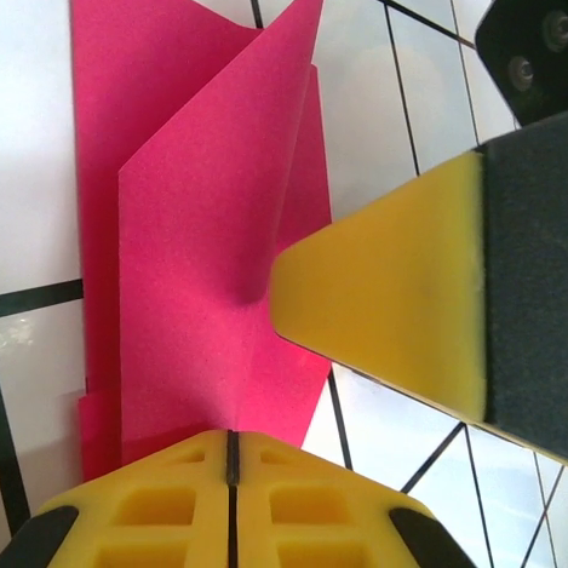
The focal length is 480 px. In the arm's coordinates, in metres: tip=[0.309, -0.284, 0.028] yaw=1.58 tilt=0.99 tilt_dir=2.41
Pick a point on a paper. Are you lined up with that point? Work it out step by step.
Paper: pixel (204, 253)
Going straight down, the gripper lands at: (233, 454)
Offset right in the image ≈ -0.002 m
Offset up in the image ≈ 0.042 m
Image right, in the arm's axes = (cos(yaw), sin(yaw)) = (cos(1.58), sin(1.58)) = (-0.009, 1.000)
Image up, in the arm's axes = (-sin(yaw), cos(yaw)) = (-1.000, -0.009)
Move = offset right × image right + offset up × image up = -0.002 × (-0.009, 1.000) + 0.042 × (-1.000, -0.009) = (-0.042, -0.002) m
Target = tip + move = (0.309, -0.284) + (-0.042, -0.002) = (0.267, -0.286) m
Length of the move = √((-0.042)² + (-0.002)²) = 0.042 m
Lined up (within 0.02 m)? 0.042 ≥ 0.02, so no
